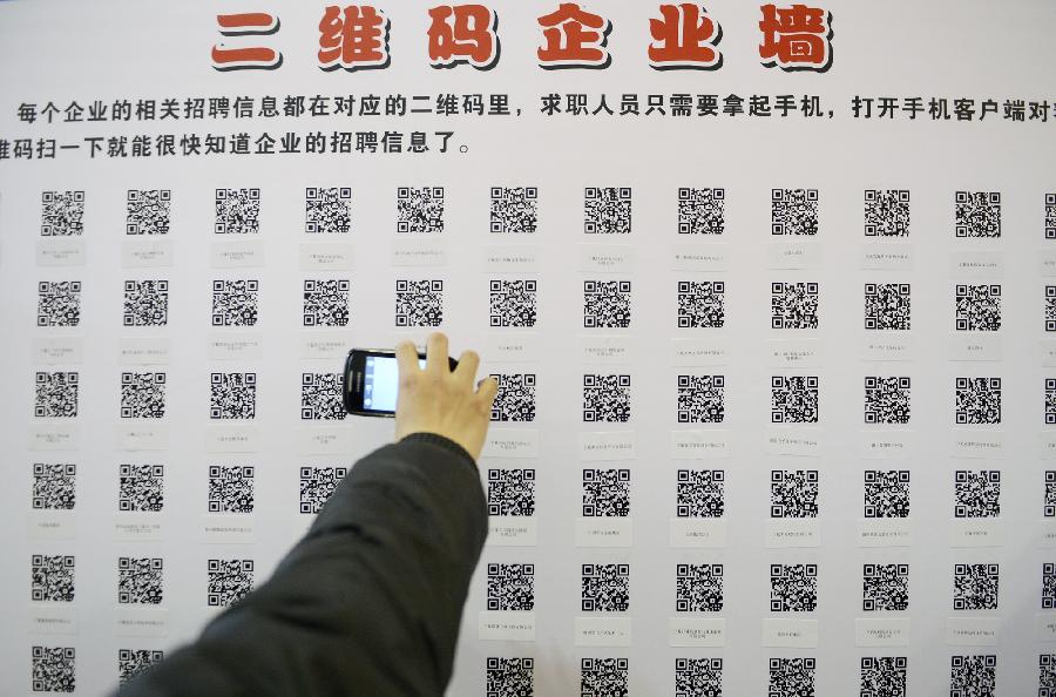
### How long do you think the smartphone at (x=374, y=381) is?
I'd guess 113 millimetres.

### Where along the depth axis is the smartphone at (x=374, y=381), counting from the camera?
654 millimetres from the camera.

